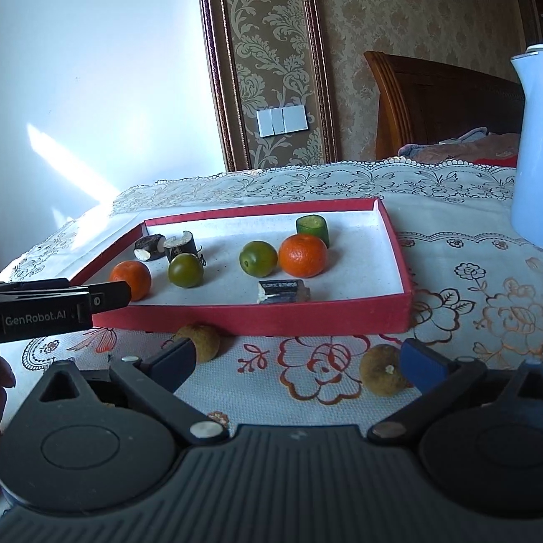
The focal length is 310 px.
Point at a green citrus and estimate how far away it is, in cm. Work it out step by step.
Location: (259, 255)
Edges: (241, 250), (275, 267)
Span in the image = √((275 - 241)² + (267 - 250)²) = 38 px
True span ≈ 3.3 cm
Depth = focal length × true span / span in the image = 310 × 3.3 / 38 = 26.9 cm
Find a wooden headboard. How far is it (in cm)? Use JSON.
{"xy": [428, 102], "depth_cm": 112.4}
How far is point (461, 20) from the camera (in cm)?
117.8
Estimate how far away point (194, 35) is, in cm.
71.9
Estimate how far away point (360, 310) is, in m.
0.192
